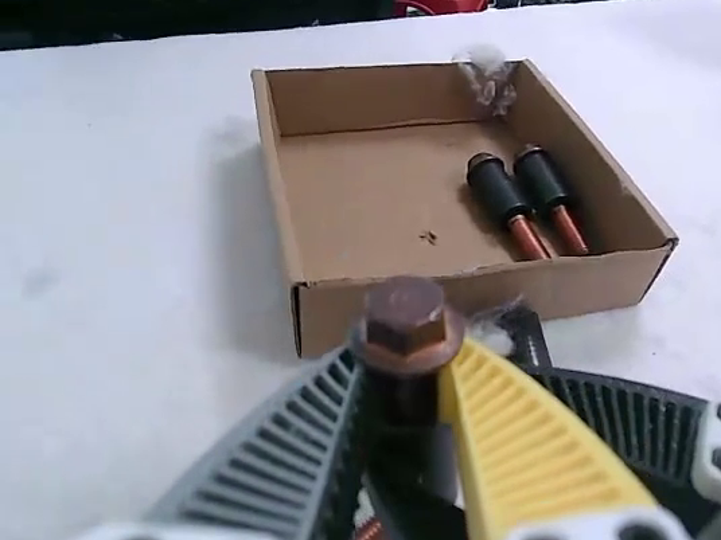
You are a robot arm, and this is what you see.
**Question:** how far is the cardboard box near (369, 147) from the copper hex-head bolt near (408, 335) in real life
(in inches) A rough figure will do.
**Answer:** 11 in

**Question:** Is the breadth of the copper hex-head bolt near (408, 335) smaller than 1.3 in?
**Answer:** yes

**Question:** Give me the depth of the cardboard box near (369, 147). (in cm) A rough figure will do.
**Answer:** 38 cm

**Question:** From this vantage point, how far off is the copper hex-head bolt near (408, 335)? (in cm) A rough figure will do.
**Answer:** 11 cm

